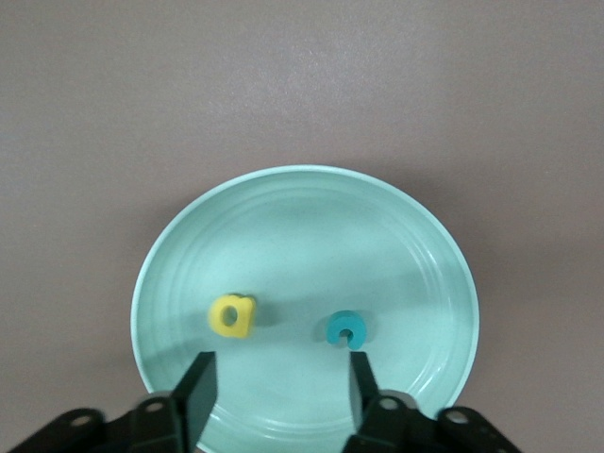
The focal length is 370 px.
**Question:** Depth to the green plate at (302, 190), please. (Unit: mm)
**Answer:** 202 millimetres.

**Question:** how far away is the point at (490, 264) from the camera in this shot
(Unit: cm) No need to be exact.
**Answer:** 23 centimetres.

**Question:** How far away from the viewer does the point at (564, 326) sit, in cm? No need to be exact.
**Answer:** 24 centimetres.

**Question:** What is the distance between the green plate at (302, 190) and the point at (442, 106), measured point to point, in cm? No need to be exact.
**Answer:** 9 centimetres.

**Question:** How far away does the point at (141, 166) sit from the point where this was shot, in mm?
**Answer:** 210 millimetres.

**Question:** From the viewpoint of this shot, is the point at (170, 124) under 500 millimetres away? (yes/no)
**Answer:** Yes.

